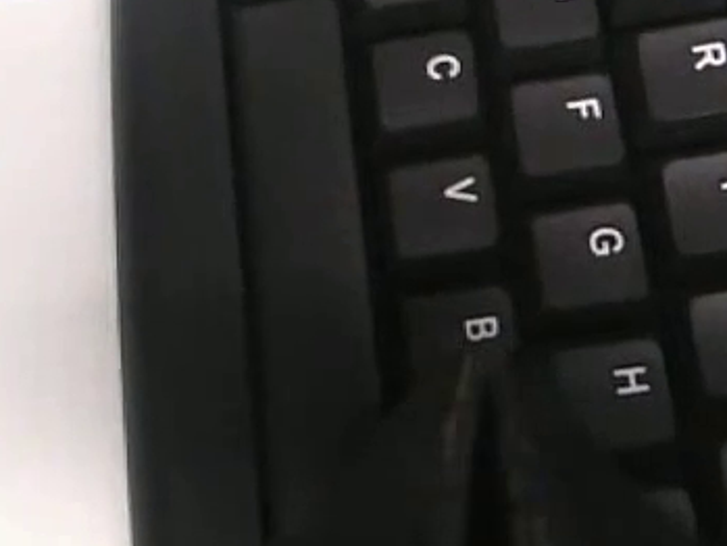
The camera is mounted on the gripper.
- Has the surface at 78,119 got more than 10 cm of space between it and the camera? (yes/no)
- yes
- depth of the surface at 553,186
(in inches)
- 5.5 in
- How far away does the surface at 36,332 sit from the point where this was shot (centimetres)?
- 16.6 cm
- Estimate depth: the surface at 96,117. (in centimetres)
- 17.0 cm
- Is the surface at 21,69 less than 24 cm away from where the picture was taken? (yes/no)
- yes
